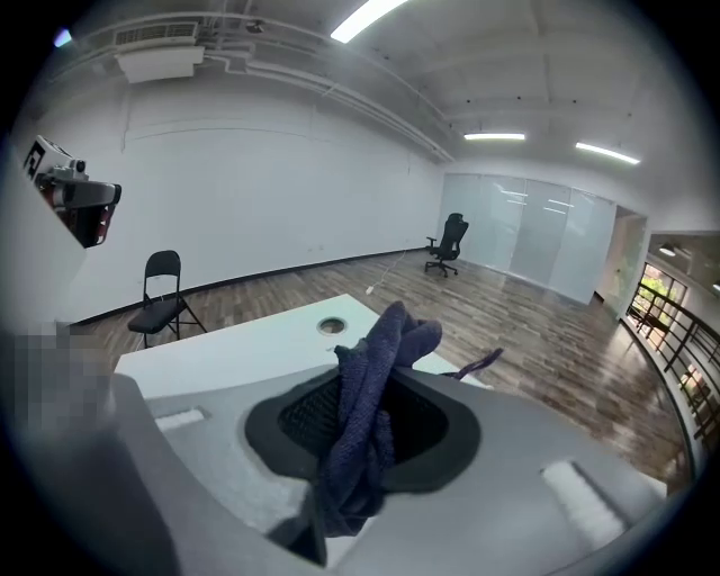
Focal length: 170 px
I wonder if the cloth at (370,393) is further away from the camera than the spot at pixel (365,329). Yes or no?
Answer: no
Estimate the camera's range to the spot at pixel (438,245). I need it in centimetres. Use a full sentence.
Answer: The spot at pixel (438,245) lies at roughly 456.4 cm from the camera.
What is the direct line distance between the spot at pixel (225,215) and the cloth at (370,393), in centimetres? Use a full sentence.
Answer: The distance from the spot at pixel (225,215) to the cloth at (370,393) is 267.6 cm.
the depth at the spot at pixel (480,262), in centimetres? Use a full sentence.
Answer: The estimated depth of the spot at pixel (480,262) from the camera is 372.3 cm.
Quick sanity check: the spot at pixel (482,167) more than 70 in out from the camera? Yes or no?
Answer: yes
